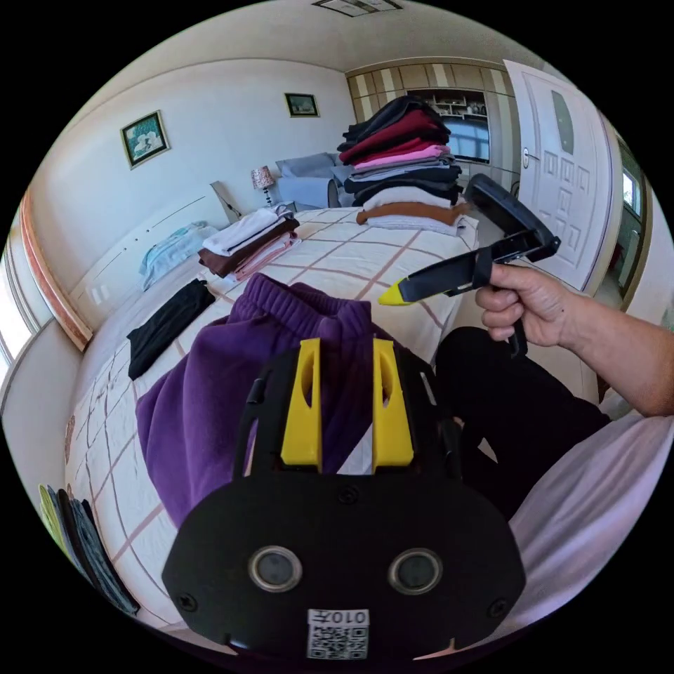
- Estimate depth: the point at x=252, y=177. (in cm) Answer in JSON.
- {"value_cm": 197.0}
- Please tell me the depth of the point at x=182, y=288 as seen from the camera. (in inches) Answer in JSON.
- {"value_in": 27.8}
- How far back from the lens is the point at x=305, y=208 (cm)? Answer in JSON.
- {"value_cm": 228.2}
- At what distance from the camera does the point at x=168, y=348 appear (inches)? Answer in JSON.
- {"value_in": 20.2}
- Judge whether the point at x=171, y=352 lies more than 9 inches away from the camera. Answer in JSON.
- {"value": true}
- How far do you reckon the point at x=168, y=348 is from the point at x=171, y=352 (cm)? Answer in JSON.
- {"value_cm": 4.7}
